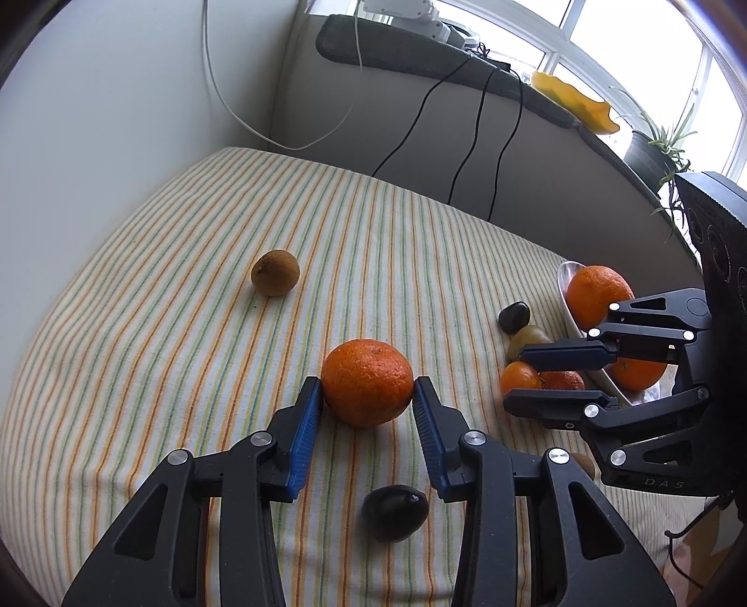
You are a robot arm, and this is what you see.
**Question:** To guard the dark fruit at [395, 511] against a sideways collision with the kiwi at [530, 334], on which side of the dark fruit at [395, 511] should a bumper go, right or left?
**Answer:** Right.

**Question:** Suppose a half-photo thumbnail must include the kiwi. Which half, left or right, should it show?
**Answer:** Right.

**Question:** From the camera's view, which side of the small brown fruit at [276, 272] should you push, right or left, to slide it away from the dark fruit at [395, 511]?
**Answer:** Right.

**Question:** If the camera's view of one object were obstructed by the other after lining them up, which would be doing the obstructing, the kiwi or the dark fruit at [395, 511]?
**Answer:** The dark fruit.

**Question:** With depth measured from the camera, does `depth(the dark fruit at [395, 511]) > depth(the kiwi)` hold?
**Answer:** No.

